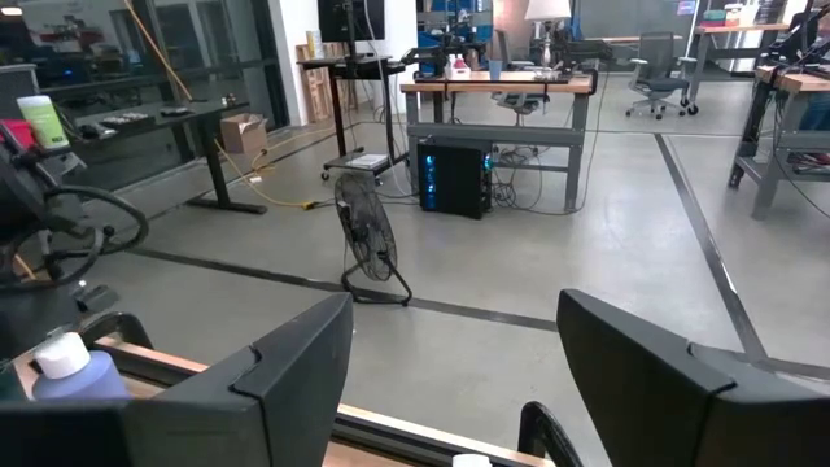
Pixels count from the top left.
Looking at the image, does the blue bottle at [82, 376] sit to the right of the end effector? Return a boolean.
false
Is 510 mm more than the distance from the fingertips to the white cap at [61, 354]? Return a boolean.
true
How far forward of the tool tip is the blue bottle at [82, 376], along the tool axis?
~6 in
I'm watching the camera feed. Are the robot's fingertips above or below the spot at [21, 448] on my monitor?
above
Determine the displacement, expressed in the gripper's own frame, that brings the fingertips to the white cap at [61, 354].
11 in left, 5 in down, 6 in forward
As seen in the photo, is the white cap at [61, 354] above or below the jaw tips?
below
